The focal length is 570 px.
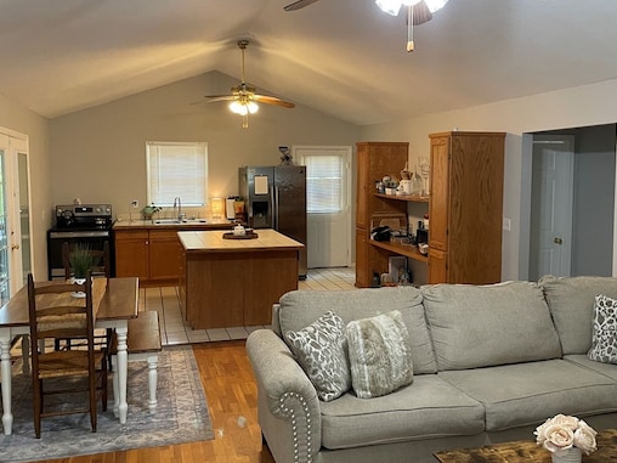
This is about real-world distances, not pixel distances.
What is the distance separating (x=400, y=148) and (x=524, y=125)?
2341 millimetres

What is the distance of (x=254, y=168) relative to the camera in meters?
7.92

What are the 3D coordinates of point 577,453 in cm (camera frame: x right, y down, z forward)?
(106, 88, 227)

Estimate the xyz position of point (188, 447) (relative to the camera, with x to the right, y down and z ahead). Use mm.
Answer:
(-705, 1273, 3406)

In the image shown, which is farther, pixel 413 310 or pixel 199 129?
pixel 199 129

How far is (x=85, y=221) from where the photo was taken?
7605mm

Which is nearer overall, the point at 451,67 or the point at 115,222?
the point at 451,67

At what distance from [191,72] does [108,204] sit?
2216 mm

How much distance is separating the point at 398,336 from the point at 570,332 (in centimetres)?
126

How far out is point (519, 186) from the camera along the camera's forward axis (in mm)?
5172

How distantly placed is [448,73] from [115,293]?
343 cm

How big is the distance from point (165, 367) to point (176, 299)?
2477mm

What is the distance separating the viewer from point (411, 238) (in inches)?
276

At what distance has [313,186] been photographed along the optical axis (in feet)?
29.6

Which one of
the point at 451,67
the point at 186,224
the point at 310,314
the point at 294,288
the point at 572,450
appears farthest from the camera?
the point at 186,224

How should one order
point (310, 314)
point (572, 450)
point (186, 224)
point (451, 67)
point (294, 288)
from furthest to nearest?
point (186, 224)
point (294, 288)
point (451, 67)
point (310, 314)
point (572, 450)

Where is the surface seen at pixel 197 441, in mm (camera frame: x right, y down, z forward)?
(-670, 1265, 3480)

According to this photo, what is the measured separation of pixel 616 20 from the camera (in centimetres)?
333

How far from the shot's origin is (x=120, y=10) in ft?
12.3

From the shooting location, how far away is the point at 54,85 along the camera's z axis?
5546mm

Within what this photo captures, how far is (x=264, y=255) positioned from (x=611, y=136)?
3685 millimetres

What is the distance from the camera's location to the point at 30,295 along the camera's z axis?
10.7 feet

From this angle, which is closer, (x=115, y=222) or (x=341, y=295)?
(x=341, y=295)
